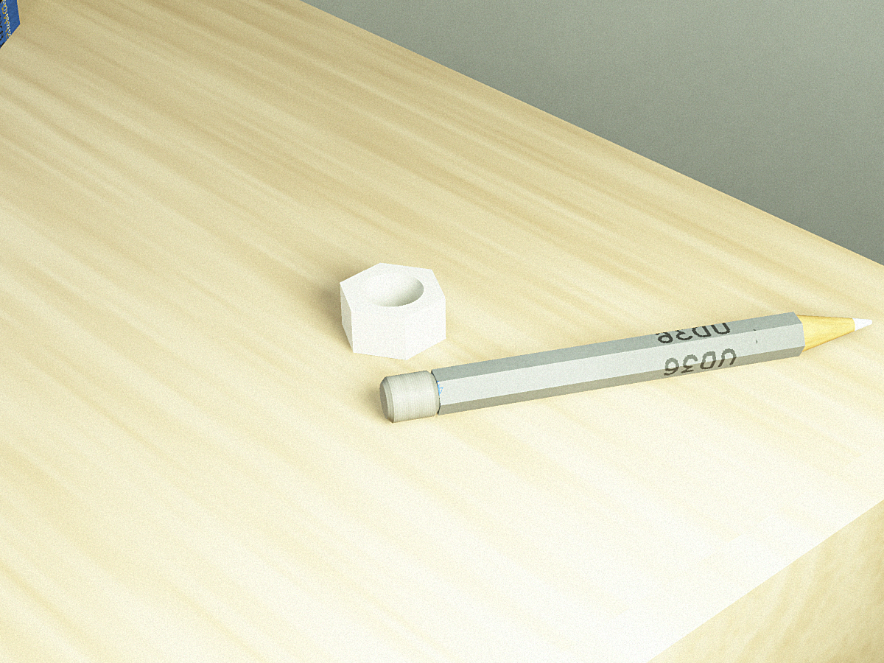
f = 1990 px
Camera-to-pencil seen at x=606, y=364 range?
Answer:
38.4 cm.
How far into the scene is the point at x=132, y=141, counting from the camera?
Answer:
48.2 cm.
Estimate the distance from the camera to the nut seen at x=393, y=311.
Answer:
39.5 cm.
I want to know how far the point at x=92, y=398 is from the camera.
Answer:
39.0 cm.
